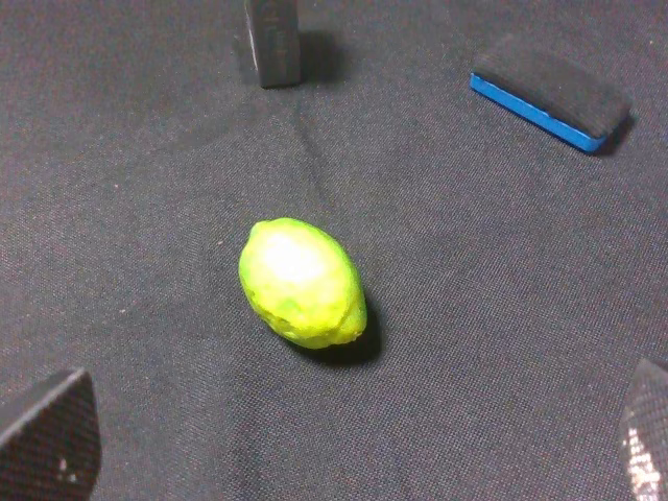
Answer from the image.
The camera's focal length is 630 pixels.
Input: Which one is deeper in the image, the spot at pixel <192, 357> or the spot at pixel <390, 111>?
Output: spot at pixel <390, 111>
Input: Tell me the distance between the camera and the spot at pixel <48, 134>. I need it in inches.
Output: 18.9
Input: does the spot at pixel <271, 306> sit further than 8 inches away from the lens
(yes/no)
Output: Yes.
Input: How far from the camera would you say the spot at pixel <472, 207> is in inches?
Output: 17.6
